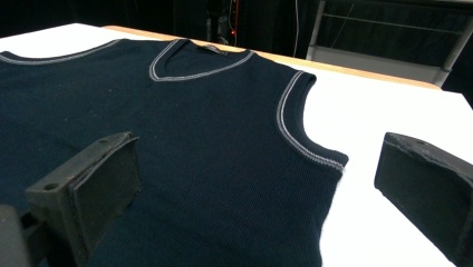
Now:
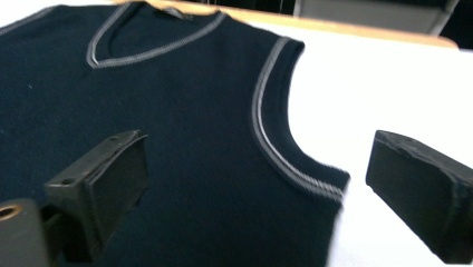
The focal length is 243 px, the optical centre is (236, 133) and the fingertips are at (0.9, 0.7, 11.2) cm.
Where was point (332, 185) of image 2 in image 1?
[336, 161]
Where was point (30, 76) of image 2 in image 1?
[109, 84]
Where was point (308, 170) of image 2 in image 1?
[317, 151]
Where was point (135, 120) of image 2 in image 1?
[189, 116]
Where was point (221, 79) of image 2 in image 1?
[252, 95]
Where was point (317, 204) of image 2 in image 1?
[323, 171]
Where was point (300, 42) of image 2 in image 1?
[312, 75]
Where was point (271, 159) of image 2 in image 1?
[291, 144]
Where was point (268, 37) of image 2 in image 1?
[287, 70]
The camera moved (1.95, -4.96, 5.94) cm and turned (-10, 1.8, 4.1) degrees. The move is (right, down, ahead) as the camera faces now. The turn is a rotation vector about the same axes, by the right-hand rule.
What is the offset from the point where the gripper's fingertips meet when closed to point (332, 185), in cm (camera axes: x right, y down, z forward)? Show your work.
Same point in image 1: (336, 161)
Lens distortion: small
Without the rotation = (336, 161) rotated by (10, -1.8, -4.1) degrees = (327, 112)
Disparity in y = 112 - 185 = -73 px
Pixels from centre = 112 - 133 = -21 px
Depth = (focal length * move down - pixels from centre * move ahead) / disparity = (243 * (-4.96) - (-21) * 5.94) / (-73) = (-1205.28 - (-124.74)) / (-73) = -1080.54 / (-73) = 14.8 cm
Right of the camera = (x - centre x) * depth / focal length = (332 - 236) * 14.8 / 243 = 5.8 cm
Down from the camera = (y - centre y) * depth / focal length = (185 - 133) * 14.8 / 243 = 3.2 cm
From the fingertips = (right, down, depth) - fingertips = (5.8, 3.2, 14.8) - (0.9, 0.7, 11.2) = (4.9, 2.5, 3.6) cm
Between the fingers? no
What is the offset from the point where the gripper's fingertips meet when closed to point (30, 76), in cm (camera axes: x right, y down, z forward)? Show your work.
Same point in image 1: (109, 84)
Lens distortion: small
Without the rotation = (109, 84) rotated by (10, -1.8, -4.1) degrees = (87, 47)
Disparity in x = 87 - 30 = 57 px
Pixels from centre = 87 - 236 = -149 px
Depth = (focal length * move right - pixels from centre * move ahead) / disparity = (243 * 1.95 - (-149) * 5.94) / 57 = (473.85 - (-885.06)) / 57 = 1358.91 / 57 = 23.8 cm
Right of the camera ≈ -20.3 cm
Down from the camera ≈ -5.7 cm
From the fingertips = (right, down, depth) - fingertips = (-20.3, -5.7, 23.8) - (0.9, 0.7, 11.2) = (-21.2, -6.4, 12.6) cm
Between the fingers? no
